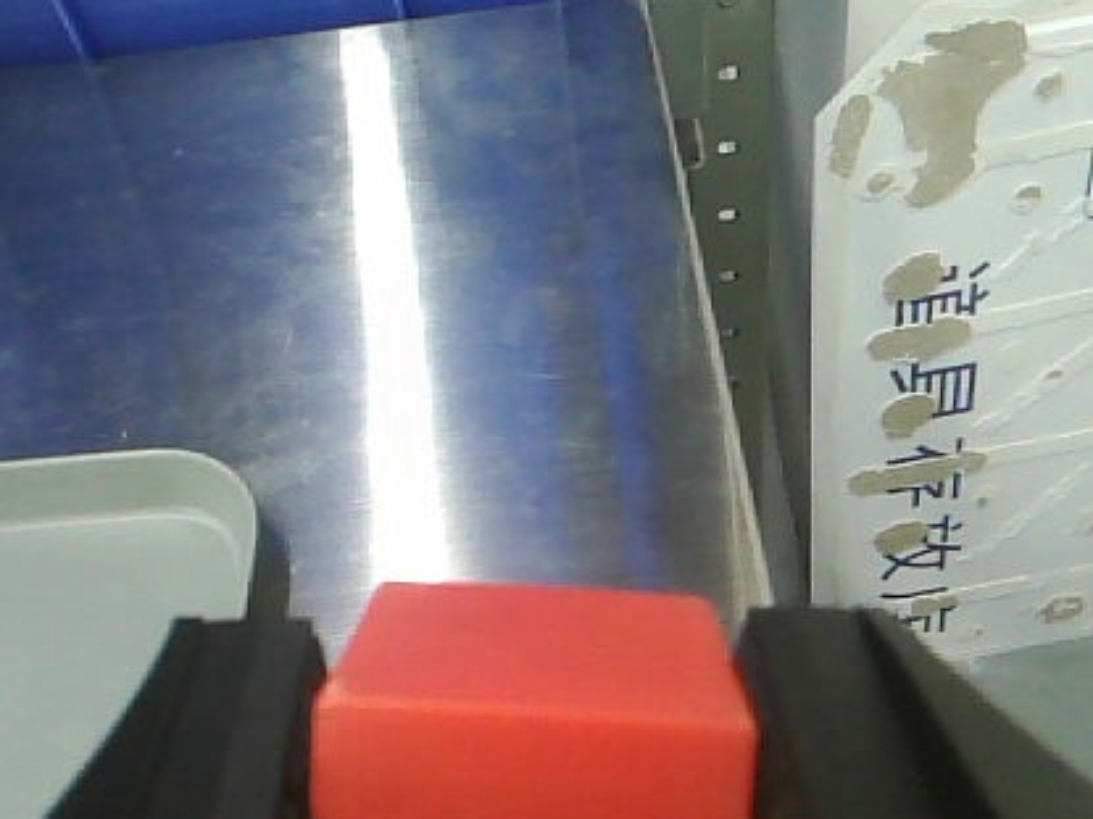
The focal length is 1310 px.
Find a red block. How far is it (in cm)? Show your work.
Position in the image: (533, 722)
Opposite edges: (309, 803), (751, 803)
Size in the image = 751 - 309 = 442 px
Physical size ≈ 3.3 cm
Distance from the camera = focal length × physical size / size in the image = 1310 × 3.3 / 442 = 9.8 cm
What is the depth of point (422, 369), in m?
0.391
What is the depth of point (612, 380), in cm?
37.8
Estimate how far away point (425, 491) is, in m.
0.357
